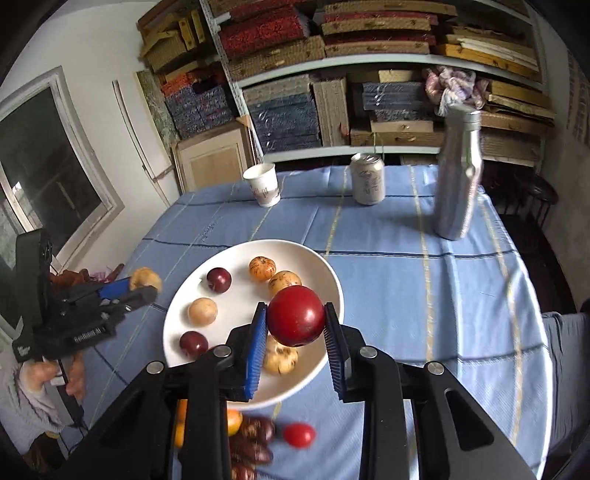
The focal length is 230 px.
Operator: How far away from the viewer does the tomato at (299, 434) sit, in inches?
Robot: 6.6 inches.
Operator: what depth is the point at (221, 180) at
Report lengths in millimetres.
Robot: 1360 millimetres.
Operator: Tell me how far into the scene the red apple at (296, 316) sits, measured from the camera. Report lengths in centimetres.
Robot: 11.3 centimetres.
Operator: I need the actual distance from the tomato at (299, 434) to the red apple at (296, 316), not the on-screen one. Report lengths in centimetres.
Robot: 15.4 centimetres.
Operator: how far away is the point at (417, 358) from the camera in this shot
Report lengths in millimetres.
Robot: 211 millimetres.
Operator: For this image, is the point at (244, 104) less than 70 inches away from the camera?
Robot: Yes.
